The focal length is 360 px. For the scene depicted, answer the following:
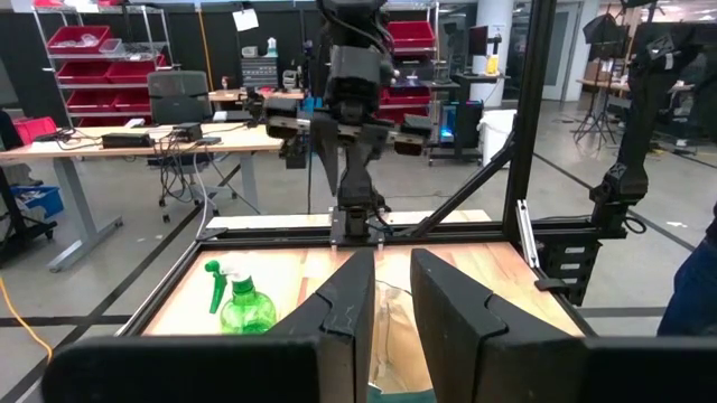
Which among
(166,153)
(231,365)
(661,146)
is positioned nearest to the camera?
(231,365)

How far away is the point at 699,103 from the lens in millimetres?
4496

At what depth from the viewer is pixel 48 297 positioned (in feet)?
6.70

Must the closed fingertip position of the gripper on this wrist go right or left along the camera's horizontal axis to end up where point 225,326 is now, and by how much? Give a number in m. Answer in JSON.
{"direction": "left", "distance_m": 0.214}

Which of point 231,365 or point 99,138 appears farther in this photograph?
point 99,138

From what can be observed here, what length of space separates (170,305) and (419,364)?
0.47 m

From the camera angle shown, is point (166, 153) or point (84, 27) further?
point (84, 27)

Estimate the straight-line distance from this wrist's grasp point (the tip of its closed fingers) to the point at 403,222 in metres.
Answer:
0.84

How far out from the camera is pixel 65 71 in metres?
4.23

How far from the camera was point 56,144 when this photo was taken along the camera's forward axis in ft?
6.74

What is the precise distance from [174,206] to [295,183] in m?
1.10

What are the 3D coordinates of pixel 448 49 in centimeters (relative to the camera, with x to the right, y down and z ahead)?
(97.8, -174.2, 405.1)

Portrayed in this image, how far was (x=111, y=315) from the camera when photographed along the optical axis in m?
1.90

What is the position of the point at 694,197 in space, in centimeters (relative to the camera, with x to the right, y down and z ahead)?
(295.3, -6.6, 318.6)

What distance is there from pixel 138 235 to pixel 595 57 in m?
6.00

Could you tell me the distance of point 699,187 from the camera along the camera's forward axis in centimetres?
340.3

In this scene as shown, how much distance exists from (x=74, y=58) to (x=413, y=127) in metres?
5.35

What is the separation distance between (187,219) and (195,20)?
2.94 m

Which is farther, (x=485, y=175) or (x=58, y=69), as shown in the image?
(x=58, y=69)

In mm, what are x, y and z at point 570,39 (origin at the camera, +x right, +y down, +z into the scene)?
(3155, -2494, 5413)

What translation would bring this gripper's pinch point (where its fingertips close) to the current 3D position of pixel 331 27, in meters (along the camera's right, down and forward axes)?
(-0.043, -0.211, 0.281)

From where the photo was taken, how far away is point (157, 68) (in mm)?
4240

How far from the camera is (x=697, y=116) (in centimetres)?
456.2

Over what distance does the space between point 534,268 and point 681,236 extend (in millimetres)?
2655

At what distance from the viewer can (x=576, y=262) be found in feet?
2.84

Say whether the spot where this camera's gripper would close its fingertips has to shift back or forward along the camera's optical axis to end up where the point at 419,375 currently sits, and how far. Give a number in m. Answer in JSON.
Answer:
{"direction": "forward", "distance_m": 0.366}

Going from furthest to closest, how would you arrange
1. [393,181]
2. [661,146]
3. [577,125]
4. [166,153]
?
[577,125]
[661,146]
[393,181]
[166,153]
